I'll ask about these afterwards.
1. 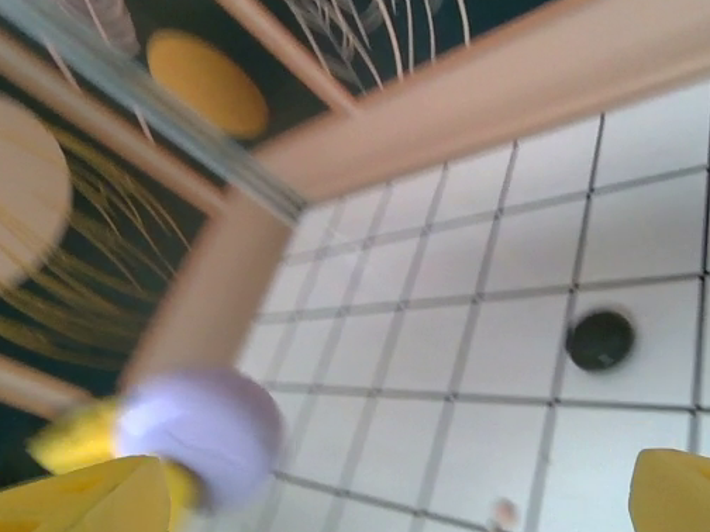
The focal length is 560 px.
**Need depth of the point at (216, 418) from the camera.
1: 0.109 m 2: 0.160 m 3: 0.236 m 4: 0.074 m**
2

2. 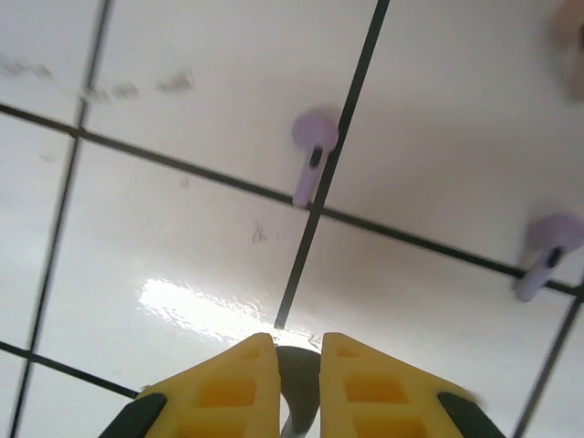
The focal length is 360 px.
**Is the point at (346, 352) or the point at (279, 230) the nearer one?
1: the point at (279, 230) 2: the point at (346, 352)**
2

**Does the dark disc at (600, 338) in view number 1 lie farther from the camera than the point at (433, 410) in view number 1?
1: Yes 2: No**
2

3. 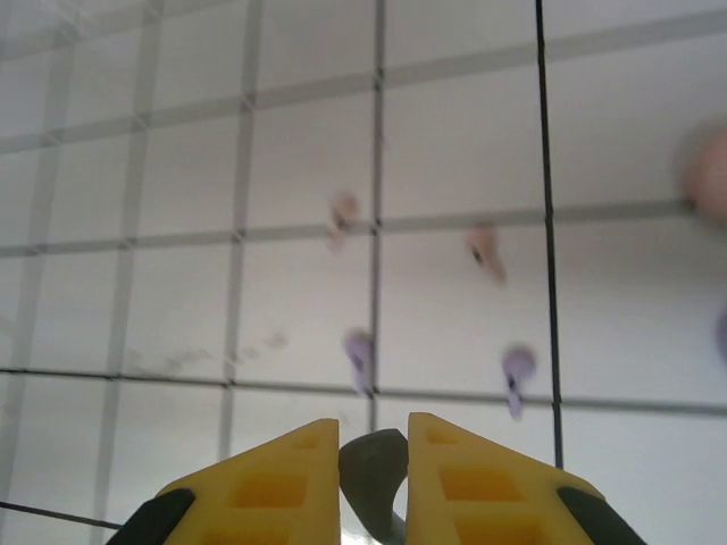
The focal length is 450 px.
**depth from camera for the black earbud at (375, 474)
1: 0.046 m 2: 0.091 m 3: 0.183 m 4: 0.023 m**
2

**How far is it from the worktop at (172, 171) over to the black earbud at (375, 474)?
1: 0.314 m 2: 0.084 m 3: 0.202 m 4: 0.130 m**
1

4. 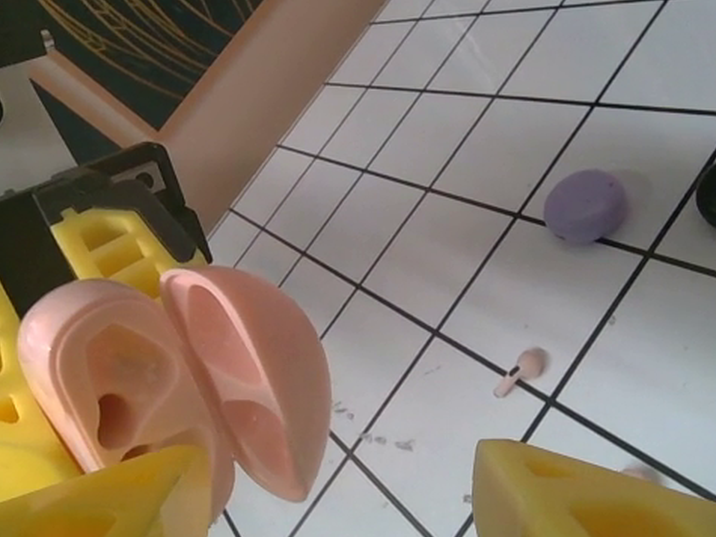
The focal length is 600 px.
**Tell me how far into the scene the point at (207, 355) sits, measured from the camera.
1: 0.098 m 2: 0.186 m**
1

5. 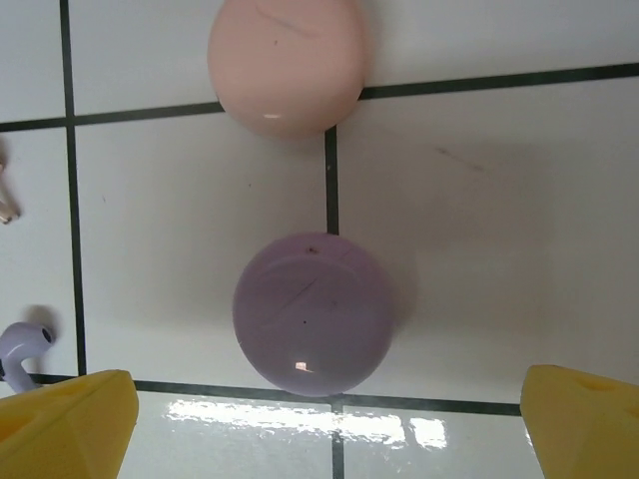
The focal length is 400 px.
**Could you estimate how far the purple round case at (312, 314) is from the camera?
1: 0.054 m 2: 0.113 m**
2

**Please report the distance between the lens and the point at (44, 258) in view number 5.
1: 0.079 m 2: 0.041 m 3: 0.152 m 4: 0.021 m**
3

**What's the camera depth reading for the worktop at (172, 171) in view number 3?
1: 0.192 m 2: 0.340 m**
2

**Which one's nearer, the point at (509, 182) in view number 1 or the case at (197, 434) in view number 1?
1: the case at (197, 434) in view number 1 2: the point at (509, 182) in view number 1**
1

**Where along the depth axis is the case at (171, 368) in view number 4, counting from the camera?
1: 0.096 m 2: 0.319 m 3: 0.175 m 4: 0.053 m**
1

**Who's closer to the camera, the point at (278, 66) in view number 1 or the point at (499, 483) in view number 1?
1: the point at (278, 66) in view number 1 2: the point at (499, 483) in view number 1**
2

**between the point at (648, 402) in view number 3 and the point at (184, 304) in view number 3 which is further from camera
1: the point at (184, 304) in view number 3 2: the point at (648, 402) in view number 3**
1

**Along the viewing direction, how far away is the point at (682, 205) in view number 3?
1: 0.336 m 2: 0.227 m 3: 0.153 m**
2

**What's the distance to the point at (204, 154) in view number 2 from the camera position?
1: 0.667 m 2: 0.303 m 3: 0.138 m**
3

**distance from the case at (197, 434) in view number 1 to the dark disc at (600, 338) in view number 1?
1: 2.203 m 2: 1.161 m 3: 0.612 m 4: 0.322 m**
4

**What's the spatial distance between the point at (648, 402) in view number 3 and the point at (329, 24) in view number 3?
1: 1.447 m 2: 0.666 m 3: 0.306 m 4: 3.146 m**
3

